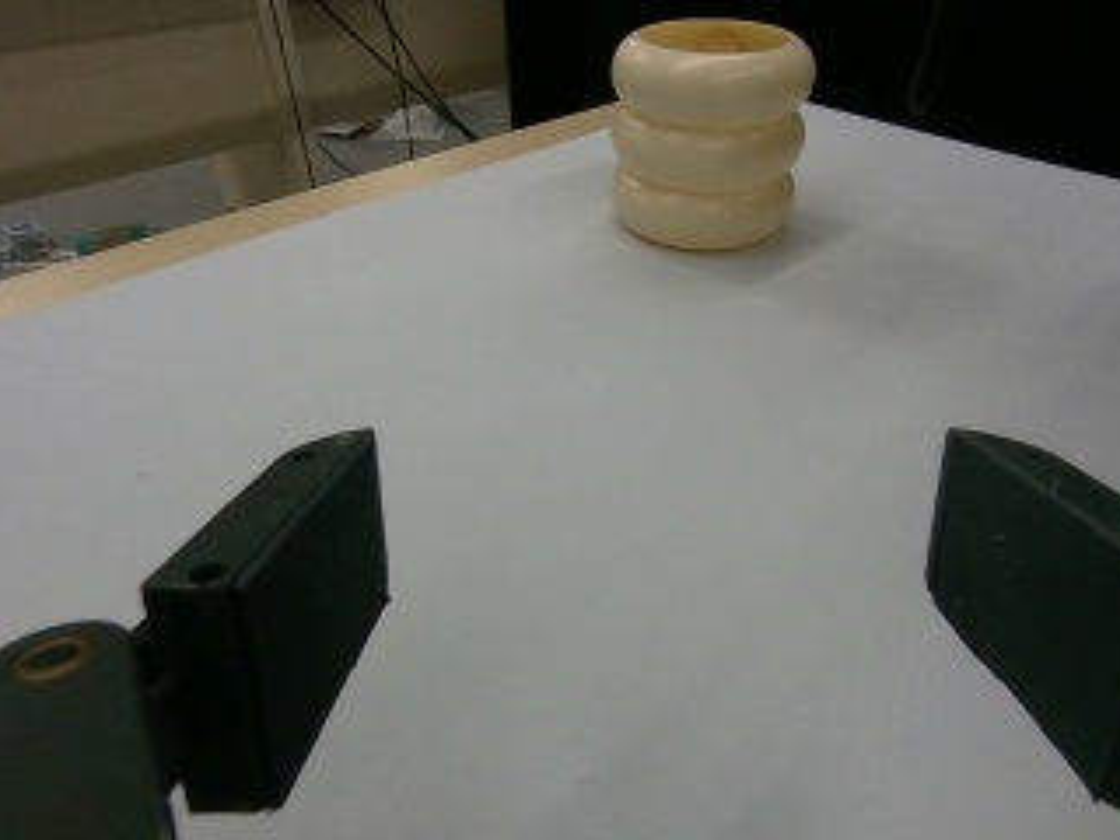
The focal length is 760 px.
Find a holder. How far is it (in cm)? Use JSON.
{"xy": [712, 134], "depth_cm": 37.1}
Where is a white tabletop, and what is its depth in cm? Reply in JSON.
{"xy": [593, 456], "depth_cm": 28.4}
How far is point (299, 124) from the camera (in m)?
1.608
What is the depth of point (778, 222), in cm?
41.2
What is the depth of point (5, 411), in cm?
30.3
